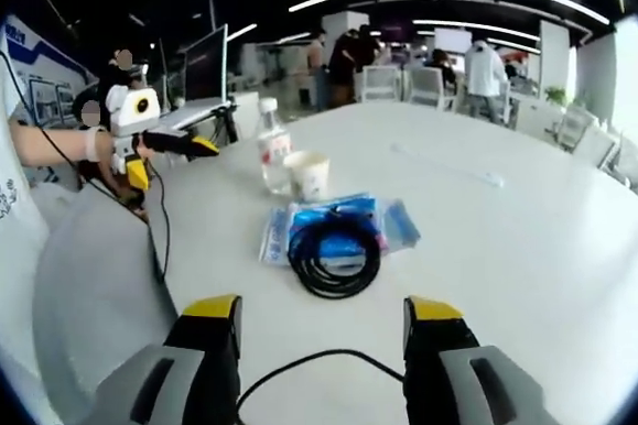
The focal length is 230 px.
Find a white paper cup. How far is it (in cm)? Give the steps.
Pixel: (310, 171)
Edge pixels: (290, 176), (327, 176)
Span in pixels = 327 - 290 = 37 px
Physical span ≈ 5.9 cm
Distance = focal length × physical span / span in pixels = 230 × 5.9 / 37 = 36.7 cm
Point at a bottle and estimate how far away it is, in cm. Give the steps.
Pixel: (273, 137)
Edge pixels: (258, 146), (291, 146)
Span in pixels = 291 - 258 = 33 px
Physical span ≈ 5.8 cm
Distance = focal length × physical span / span in pixels = 230 × 5.8 / 33 = 40.4 cm
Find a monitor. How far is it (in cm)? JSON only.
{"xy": [204, 77], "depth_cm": 62.9}
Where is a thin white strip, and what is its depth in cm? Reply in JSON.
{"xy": [248, 28], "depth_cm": 378.3}
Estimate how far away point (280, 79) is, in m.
4.447
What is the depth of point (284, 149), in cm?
39.7
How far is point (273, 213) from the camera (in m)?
0.346
